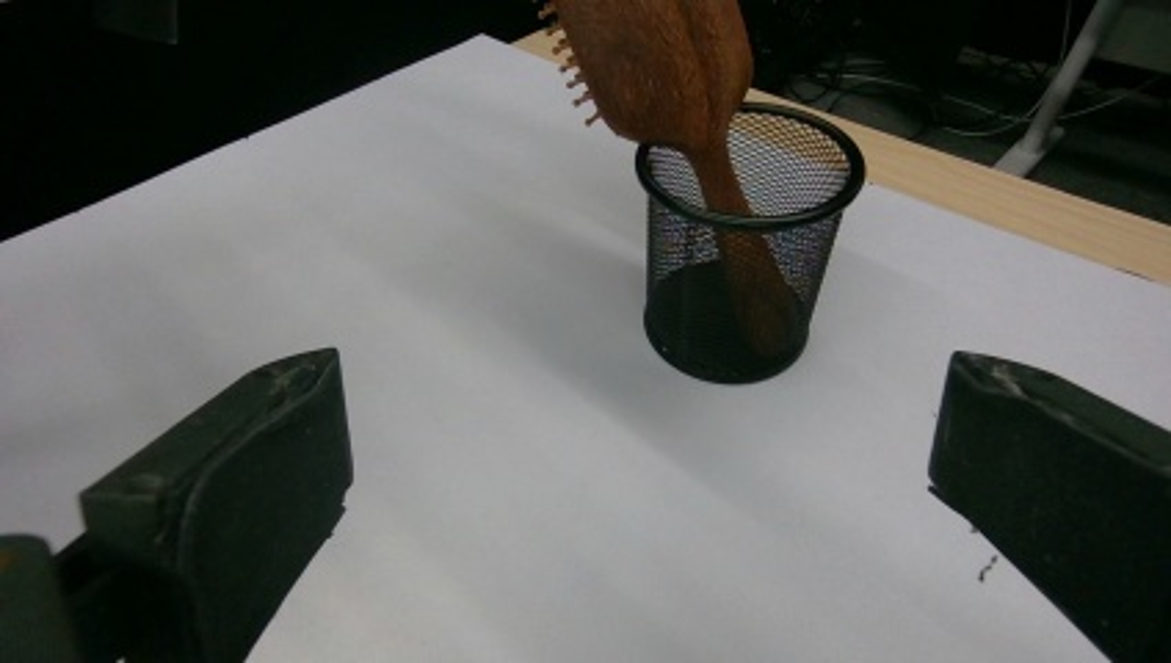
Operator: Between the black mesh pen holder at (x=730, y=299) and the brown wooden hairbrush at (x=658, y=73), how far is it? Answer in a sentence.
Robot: A string stretched from the brown wooden hairbrush at (x=658, y=73) to the black mesh pen holder at (x=730, y=299) would measure 0.093 meters.
